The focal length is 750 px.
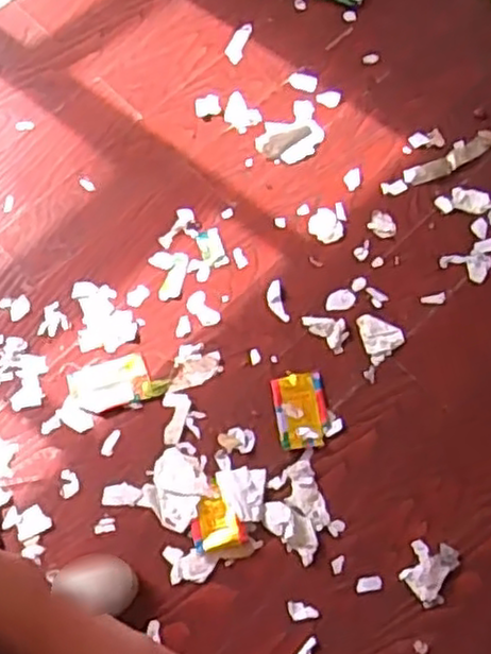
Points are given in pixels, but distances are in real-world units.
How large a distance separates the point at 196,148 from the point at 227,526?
0.77 m

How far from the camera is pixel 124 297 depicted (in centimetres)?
146.7

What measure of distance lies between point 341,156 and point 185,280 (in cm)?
41.8

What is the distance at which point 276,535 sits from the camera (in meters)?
1.31

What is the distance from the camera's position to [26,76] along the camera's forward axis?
1.66m

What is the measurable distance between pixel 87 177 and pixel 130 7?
42.3 cm

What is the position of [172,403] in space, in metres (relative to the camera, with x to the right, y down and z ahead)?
(-0.136, 0.144, 1.401)

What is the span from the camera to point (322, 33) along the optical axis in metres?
1.63

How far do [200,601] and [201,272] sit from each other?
2.008 ft

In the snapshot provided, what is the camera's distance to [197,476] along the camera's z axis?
4.399 feet

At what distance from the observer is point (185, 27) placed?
64.99 inches

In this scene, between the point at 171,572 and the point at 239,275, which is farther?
the point at 239,275

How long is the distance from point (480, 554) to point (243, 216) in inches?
30.56

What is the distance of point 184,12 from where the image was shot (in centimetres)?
166.4

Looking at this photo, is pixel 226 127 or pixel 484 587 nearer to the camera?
pixel 484 587

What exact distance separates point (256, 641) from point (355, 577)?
20.0 centimetres

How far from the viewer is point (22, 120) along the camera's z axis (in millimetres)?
1623

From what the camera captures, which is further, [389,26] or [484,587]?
[389,26]

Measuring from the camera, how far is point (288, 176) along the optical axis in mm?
1544

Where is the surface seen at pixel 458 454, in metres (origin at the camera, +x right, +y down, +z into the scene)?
(0.384, 0.231, 1.340)

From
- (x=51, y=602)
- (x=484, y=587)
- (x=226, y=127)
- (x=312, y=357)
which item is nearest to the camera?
(x=51, y=602)

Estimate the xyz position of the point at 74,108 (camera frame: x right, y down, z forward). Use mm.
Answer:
(-366, -469, 1611)

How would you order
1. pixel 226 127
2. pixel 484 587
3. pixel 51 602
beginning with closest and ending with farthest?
pixel 51 602
pixel 484 587
pixel 226 127
